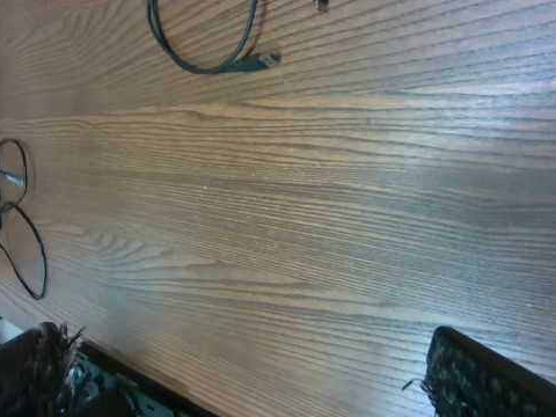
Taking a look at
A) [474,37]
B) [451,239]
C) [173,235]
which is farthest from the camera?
[173,235]

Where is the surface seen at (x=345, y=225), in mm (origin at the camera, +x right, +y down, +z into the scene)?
(55, 14, 313)

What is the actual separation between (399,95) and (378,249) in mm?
117

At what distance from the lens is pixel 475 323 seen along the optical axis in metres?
0.28

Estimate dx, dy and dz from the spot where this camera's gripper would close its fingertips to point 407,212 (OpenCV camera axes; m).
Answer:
(0.102, -0.031, 0.190)

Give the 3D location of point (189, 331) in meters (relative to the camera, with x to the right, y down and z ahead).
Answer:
(-0.108, 0.150, 0.451)

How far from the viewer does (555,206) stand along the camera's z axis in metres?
0.24

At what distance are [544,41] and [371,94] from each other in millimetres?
103

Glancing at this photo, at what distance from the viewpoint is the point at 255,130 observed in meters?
0.34

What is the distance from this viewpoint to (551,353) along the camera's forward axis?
255 mm

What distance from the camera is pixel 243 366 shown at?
0.41 m

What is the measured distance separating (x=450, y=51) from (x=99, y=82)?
1.281 ft

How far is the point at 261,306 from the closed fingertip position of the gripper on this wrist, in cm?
29.3

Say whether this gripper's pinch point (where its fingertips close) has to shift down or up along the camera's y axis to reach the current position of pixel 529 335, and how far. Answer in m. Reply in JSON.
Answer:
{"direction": "down", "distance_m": 0.050}

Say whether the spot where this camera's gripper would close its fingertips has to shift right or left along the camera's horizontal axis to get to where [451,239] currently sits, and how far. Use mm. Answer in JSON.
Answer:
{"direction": "right", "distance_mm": 128}

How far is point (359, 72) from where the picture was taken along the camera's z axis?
0.28 m

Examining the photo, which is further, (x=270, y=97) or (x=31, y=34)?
(x=31, y=34)

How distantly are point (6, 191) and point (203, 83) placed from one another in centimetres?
52.8

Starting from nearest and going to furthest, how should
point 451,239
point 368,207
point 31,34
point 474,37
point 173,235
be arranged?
point 474,37, point 451,239, point 368,207, point 173,235, point 31,34

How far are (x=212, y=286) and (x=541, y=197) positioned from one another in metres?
0.30

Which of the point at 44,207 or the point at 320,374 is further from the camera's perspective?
the point at 44,207

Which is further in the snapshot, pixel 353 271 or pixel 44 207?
pixel 44 207

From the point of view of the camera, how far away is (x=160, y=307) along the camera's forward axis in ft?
1.55

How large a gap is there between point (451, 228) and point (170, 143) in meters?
0.28

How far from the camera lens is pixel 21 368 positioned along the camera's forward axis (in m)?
0.07

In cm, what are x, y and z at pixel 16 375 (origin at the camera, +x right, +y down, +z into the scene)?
(-5.0, 3.2, 6.9)

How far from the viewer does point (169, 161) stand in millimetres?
409
